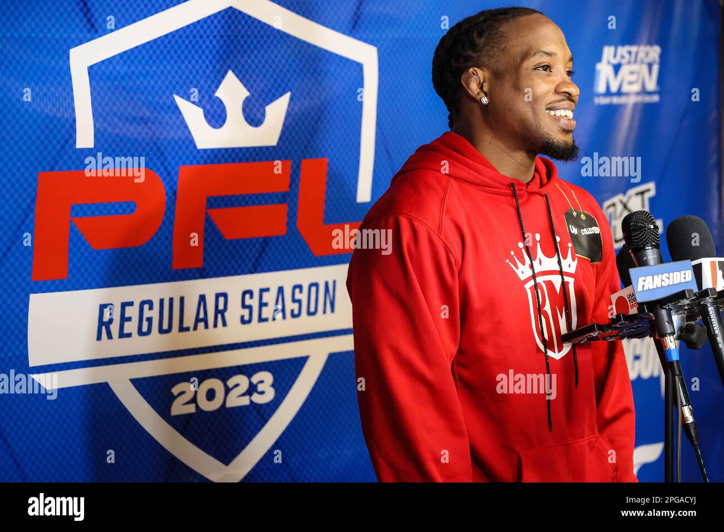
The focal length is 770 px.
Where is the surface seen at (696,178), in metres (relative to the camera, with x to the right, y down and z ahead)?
(1.16, -0.30, 2.67)

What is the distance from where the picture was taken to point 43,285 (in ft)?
6.49

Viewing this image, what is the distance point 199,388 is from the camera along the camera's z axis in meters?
2.14

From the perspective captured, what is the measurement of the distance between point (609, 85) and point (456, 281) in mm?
1387

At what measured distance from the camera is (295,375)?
2236 millimetres

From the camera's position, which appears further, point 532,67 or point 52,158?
point 52,158

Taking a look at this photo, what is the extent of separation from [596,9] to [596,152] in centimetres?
46

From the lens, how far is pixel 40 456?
199cm

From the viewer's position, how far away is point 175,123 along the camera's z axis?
209 cm

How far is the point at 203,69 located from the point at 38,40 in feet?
1.37

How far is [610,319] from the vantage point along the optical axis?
161cm

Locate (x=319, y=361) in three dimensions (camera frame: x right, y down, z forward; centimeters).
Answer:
(-12, 28, 227)

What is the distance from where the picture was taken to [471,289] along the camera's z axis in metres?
1.46

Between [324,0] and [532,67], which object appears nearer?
[532,67]

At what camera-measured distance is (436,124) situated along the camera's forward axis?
2.36 meters

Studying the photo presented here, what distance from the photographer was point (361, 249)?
147 centimetres

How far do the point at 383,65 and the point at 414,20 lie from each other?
171 millimetres

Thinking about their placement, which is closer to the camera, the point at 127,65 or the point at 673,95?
the point at 127,65

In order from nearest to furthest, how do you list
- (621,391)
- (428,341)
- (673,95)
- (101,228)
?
(428,341) → (621,391) → (101,228) → (673,95)

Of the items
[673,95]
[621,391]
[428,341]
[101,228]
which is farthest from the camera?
[673,95]

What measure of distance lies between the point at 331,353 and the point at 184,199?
62cm

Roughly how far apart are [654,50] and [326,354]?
149 cm

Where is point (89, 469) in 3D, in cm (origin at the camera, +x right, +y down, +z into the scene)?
(-72, 54, 203)
